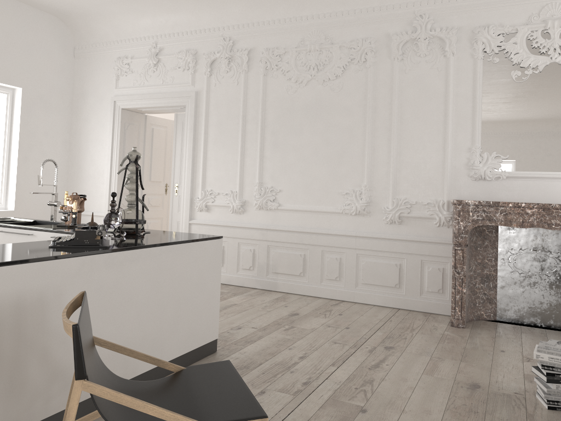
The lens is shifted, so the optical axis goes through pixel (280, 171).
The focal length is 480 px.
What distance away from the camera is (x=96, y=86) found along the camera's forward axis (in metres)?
7.61

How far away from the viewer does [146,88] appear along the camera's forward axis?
713cm

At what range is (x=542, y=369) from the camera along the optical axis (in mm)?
3041

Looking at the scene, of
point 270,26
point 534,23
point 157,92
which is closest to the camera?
point 534,23

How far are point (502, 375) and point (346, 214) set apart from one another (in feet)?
8.47

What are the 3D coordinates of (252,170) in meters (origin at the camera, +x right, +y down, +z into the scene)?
(-0.37, -0.01, 6.31)

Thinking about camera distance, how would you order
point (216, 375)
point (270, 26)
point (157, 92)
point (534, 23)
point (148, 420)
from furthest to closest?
point (157, 92) > point (270, 26) > point (534, 23) > point (216, 375) > point (148, 420)

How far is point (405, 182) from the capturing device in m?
5.45

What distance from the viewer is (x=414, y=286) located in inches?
210

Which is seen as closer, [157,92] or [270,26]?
[270,26]

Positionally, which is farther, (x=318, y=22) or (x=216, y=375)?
(x=318, y=22)

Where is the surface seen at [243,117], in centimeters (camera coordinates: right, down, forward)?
(-49, -72, 640)

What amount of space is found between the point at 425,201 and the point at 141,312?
3.47 metres

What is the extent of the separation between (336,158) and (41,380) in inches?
162

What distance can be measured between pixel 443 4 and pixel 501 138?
1.62m

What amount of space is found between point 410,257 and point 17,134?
18.7 feet

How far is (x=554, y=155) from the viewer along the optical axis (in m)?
4.84

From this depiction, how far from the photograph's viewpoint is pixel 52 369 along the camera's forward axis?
238 centimetres

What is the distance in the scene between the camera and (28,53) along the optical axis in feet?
23.3

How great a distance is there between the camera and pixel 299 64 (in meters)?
6.08

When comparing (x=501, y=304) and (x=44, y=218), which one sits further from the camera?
(x=44, y=218)

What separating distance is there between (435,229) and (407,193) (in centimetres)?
49

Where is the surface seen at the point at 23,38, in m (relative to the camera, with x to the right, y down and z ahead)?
(-3.72, -1.93, 7.01)
